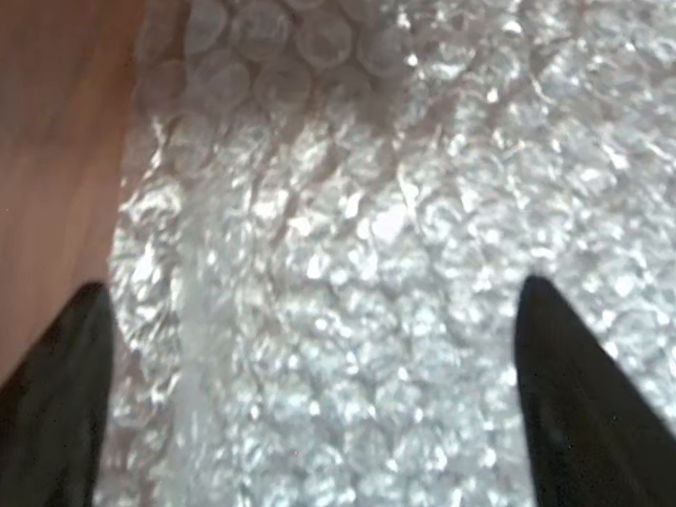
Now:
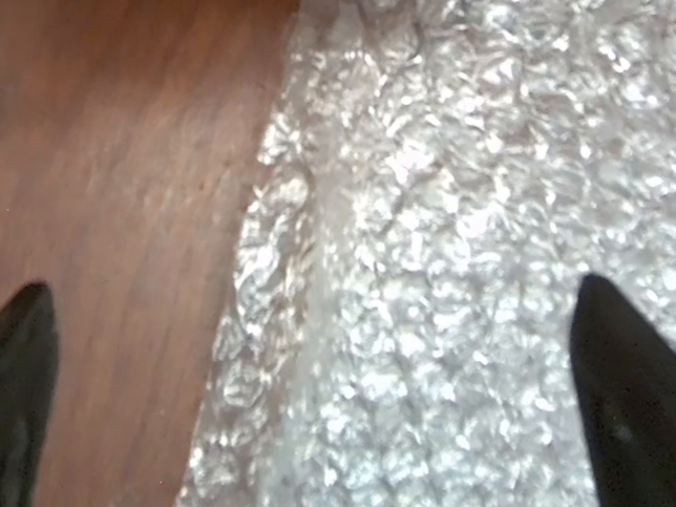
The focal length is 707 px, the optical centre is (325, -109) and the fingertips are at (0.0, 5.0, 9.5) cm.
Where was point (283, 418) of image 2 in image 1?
[177, 442]
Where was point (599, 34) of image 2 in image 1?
[504, 9]
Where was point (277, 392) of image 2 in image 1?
[171, 413]
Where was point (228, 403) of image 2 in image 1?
[120, 424]
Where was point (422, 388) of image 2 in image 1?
[338, 408]
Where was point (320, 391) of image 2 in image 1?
[223, 412]
